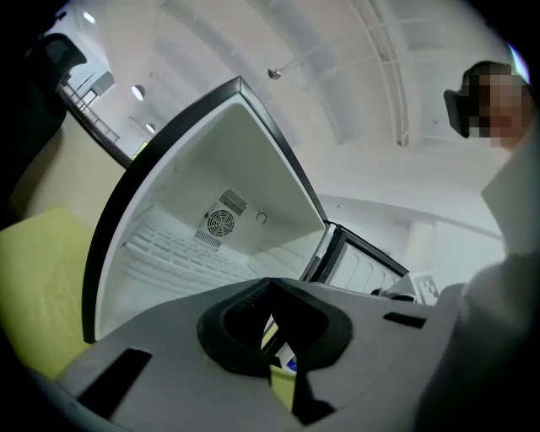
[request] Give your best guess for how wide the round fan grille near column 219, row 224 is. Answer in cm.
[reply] approximately 7.7 cm
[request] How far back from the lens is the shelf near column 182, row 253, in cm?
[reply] approximately 22.0 cm
